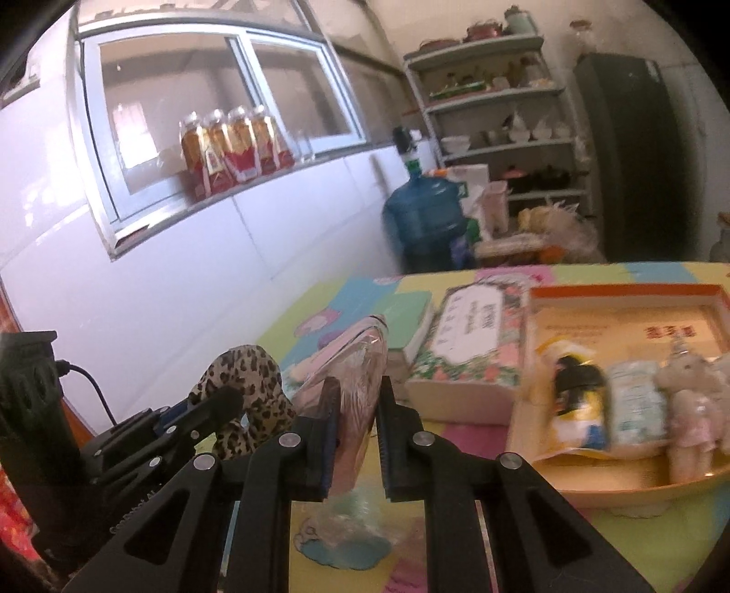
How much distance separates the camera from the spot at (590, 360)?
about 0.161 meters
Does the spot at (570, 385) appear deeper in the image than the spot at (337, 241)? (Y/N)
N
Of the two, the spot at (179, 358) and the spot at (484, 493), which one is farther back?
the spot at (179, 358)
